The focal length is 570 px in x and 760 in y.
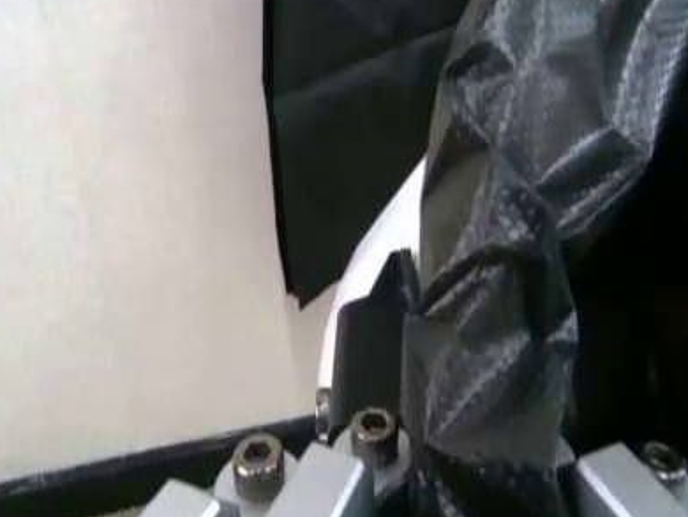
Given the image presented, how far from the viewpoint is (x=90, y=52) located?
346 mm

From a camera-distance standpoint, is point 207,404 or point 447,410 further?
point 207,404

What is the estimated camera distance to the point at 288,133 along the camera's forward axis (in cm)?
34.0

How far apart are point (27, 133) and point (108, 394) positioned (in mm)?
178

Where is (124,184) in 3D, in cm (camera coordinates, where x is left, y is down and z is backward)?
(14.5, -3.6, -38.8)

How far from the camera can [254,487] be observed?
0.092m

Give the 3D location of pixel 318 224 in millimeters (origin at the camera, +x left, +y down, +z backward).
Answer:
(15, -16, -375)

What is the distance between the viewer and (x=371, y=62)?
338 mm

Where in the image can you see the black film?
[505,320]

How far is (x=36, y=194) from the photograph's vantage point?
37.9 centimetres

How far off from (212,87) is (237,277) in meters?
0.118

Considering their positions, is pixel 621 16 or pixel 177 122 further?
pixel 177 122

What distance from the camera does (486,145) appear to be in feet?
0.311

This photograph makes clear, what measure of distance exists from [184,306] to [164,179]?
0.085 metres

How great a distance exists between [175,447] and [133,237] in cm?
17.2

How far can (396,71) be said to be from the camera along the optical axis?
1.140 ft

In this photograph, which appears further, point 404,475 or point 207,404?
point 207,404

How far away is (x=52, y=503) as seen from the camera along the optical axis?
504 millimetres
